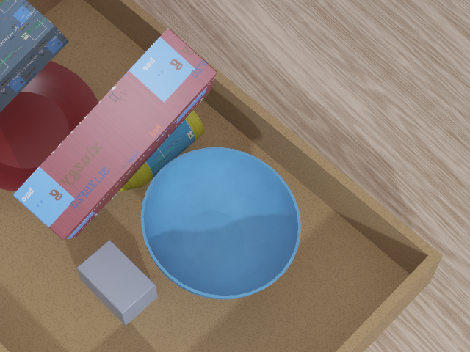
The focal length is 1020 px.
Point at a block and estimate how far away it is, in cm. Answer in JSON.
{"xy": [117, 282], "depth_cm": 110.3}
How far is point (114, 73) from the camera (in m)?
1.274
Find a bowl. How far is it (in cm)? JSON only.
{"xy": [220, 223], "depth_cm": 113.5}
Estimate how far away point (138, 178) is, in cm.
116.2
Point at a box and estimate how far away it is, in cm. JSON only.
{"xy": [117, 136], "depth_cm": 99.8}
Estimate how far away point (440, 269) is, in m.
1.158
